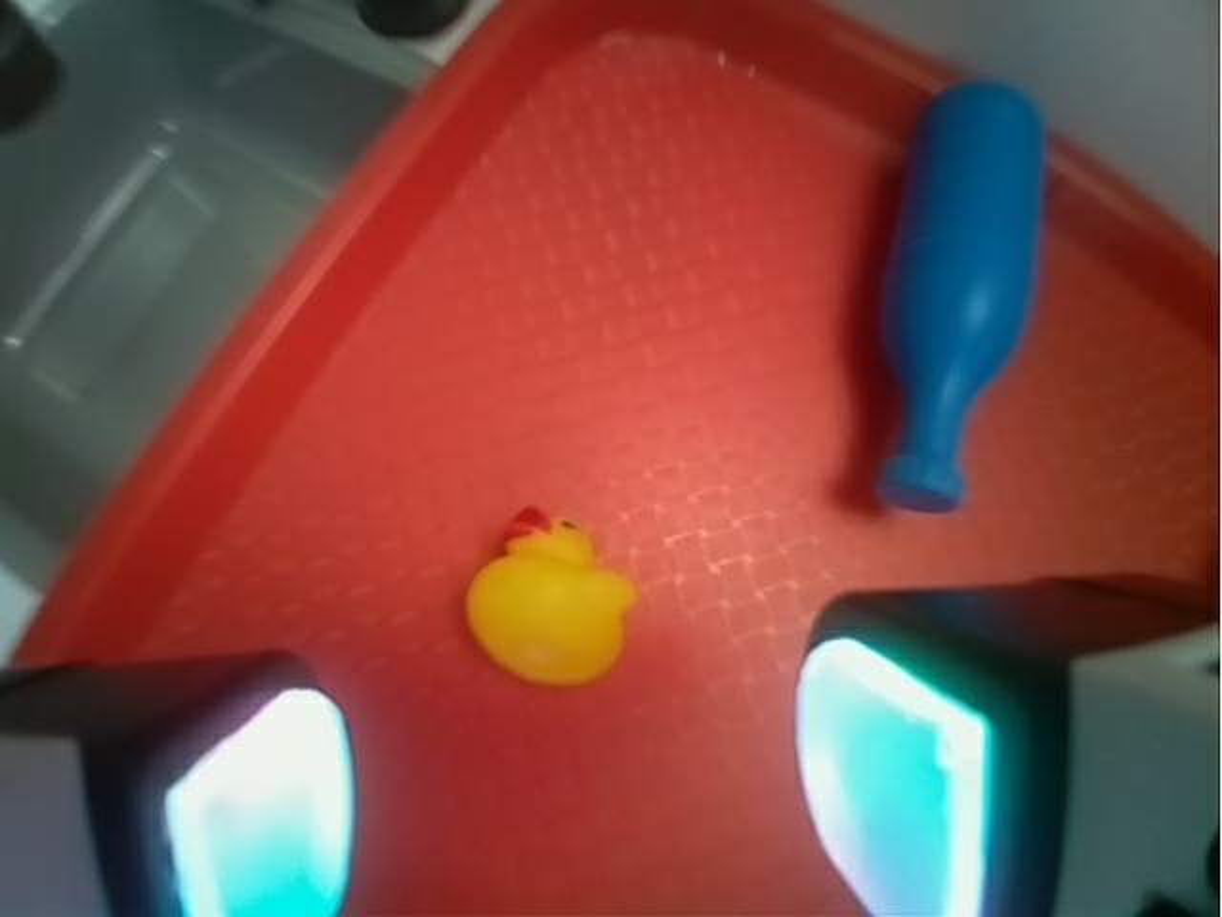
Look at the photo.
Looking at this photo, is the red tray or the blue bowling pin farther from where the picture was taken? the red tray
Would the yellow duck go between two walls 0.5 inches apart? no
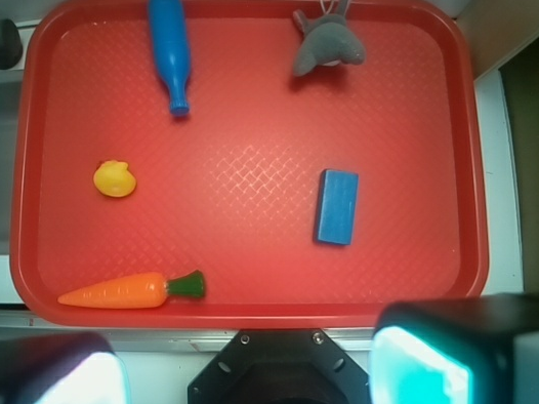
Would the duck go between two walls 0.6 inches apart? no
